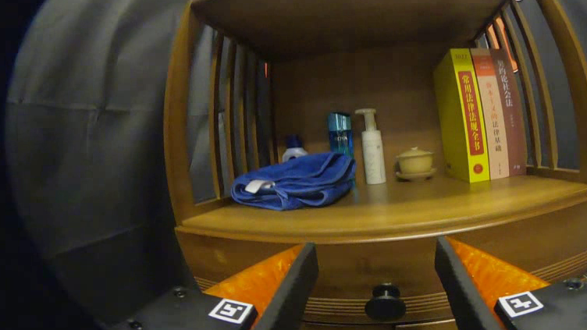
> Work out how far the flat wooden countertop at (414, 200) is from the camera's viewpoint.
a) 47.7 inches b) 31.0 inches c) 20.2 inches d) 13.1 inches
d)
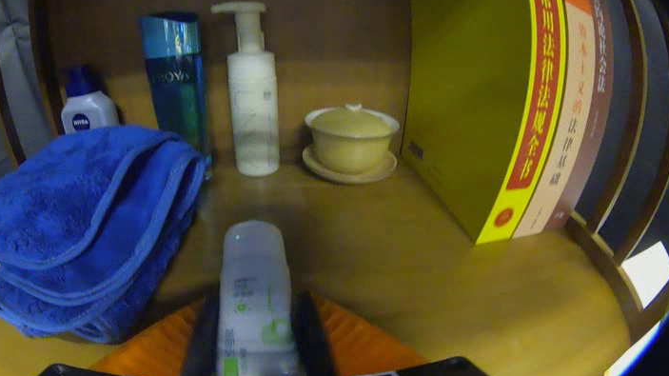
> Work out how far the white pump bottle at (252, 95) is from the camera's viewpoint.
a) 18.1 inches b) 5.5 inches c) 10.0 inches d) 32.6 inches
c)
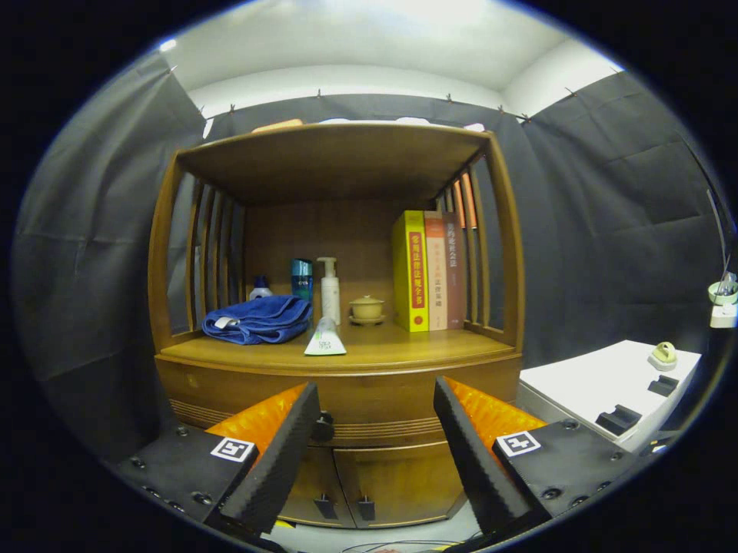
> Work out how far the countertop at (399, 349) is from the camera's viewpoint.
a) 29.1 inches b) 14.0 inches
b)
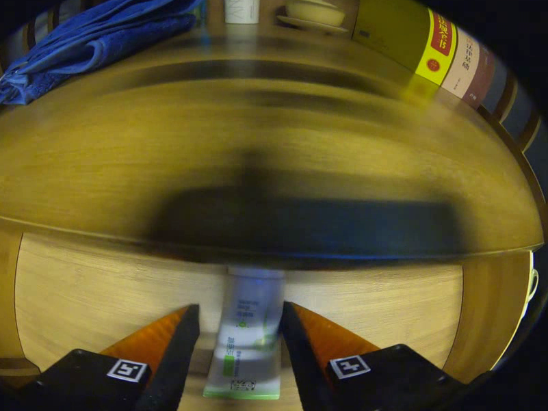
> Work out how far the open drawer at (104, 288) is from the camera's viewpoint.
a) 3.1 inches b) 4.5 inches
b)
